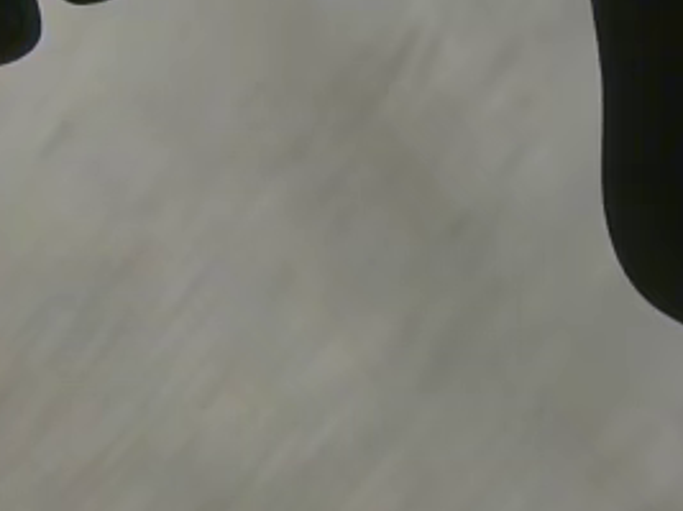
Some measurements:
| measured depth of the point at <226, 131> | 0.59 m. |
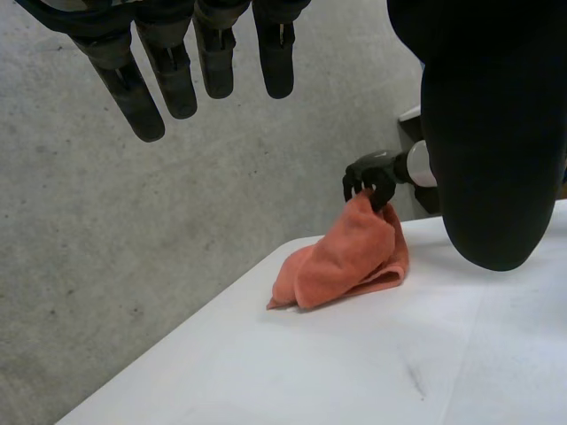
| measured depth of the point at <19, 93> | 0.57 m. |
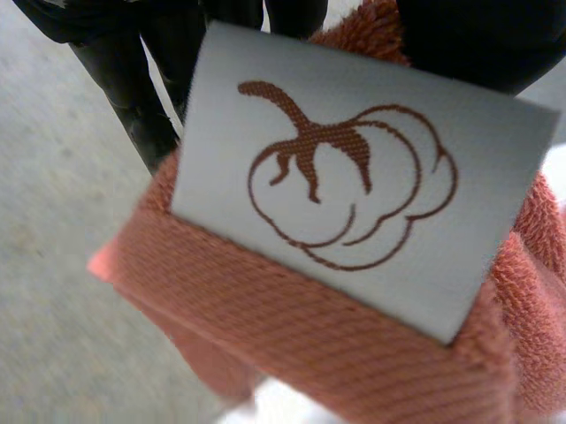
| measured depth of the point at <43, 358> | 0.49 m. |
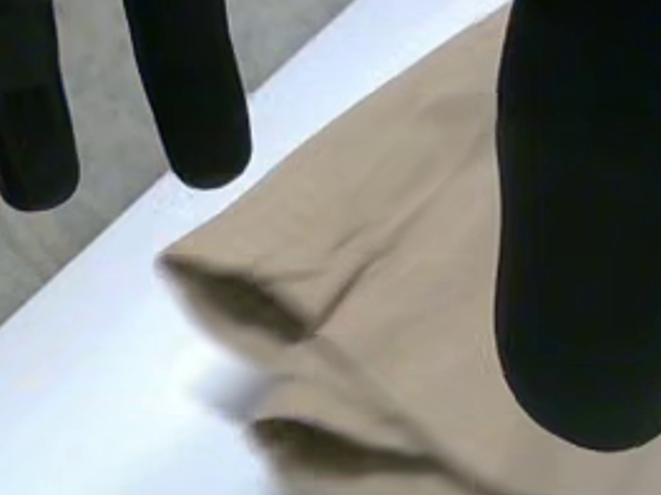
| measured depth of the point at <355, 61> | 0.69 m. |
